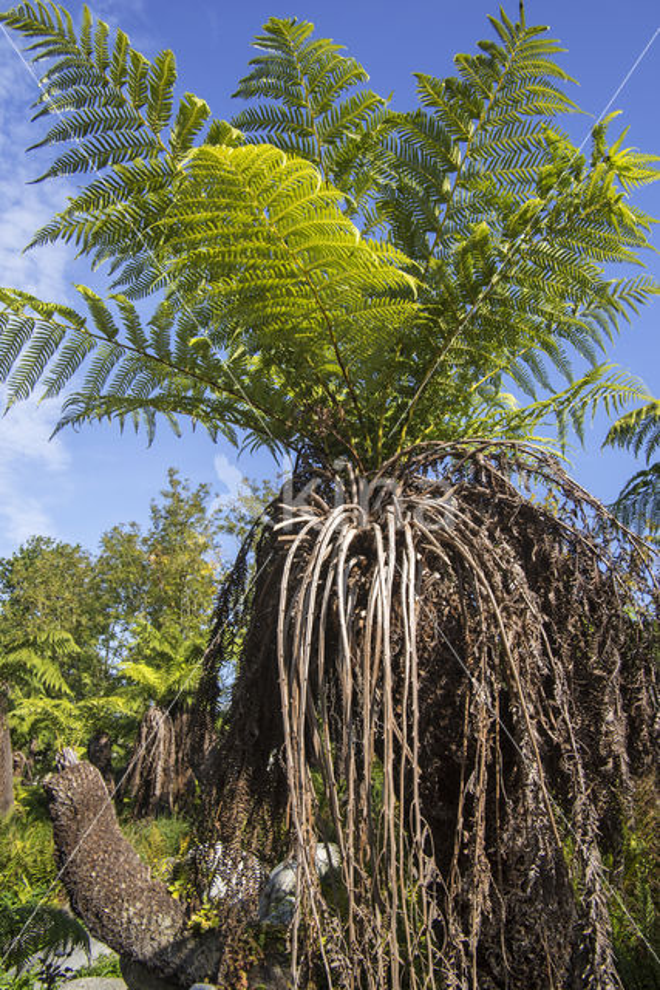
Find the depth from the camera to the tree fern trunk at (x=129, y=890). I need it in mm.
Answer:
2361 millimeters.
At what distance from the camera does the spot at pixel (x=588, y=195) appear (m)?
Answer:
1.413 meters.
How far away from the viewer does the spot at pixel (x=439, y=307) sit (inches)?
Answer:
57.7 inches.
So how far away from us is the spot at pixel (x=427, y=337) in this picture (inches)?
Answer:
59.7 inches.
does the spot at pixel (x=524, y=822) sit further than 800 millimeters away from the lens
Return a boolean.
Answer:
True
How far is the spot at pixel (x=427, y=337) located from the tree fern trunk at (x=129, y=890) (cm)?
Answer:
201.4 centimeters.
